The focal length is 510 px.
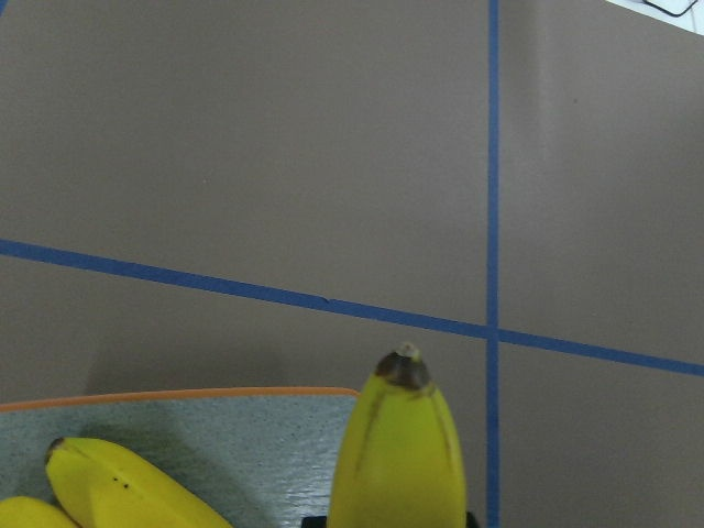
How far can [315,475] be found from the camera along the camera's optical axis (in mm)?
266

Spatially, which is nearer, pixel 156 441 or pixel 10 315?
pixel 156 441

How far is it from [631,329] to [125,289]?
37.1 centimetres

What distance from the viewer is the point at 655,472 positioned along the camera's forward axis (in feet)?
1.218

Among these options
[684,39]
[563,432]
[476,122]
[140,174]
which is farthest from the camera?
[684,39]

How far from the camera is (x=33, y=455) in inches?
9.21

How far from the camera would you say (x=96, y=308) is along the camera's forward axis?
0.310 meters

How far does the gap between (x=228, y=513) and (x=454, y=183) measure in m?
0.274

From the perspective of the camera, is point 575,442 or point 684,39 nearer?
point 575,442

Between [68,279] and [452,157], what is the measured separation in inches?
11.16

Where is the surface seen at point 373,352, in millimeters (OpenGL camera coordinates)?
(14, -58, -344)

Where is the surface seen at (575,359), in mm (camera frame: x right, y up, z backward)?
(167, -69, -381)

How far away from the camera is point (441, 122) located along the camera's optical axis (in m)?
0.408

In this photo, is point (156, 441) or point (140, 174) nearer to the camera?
point (156, 441)

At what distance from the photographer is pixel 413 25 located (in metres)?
0.428

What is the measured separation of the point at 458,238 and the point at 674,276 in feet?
0.642

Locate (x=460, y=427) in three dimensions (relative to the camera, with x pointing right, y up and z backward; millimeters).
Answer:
(73, -109, -345)

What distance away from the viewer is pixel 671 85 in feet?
1.596

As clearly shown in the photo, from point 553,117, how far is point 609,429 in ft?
0.842

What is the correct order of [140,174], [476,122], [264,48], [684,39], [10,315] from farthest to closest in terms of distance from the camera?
1. [684,39]
2. [476,122]
3. [264,48]
4. [140,174]
5. [10,315]

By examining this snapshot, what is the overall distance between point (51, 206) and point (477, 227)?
0.293 metres

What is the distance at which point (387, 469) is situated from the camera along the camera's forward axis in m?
0.129

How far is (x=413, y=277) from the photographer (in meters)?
0.366
